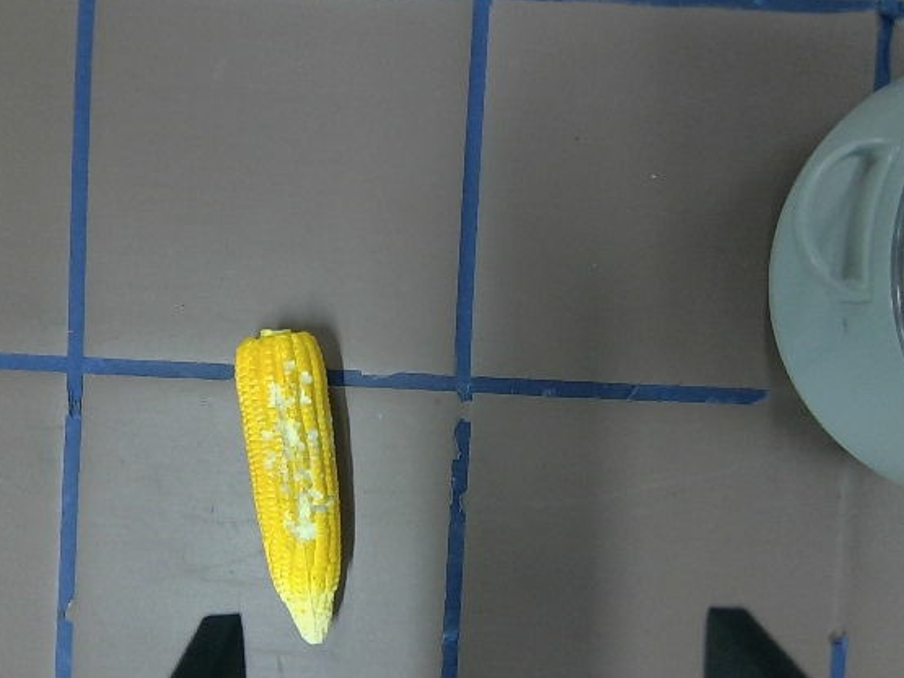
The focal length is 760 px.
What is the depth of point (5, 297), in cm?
46.4
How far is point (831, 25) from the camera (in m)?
0.45
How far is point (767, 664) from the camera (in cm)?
12.2
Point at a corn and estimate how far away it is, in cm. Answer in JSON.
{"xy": [280, 370], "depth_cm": 41.9}
